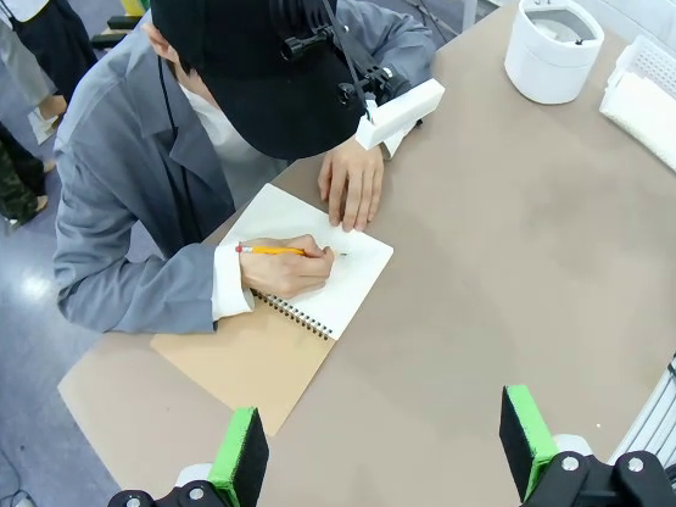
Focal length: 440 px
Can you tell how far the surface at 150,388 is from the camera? Depth: 52.1cm.
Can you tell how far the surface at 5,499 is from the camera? Depth: 120.6cm.
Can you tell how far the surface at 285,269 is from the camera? Depth: 50.4cm.
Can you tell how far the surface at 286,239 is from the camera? Depth: 58.6cm.
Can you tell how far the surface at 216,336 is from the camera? Depth: 54.1cm.
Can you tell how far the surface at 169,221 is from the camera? Depth: 64.7cm.
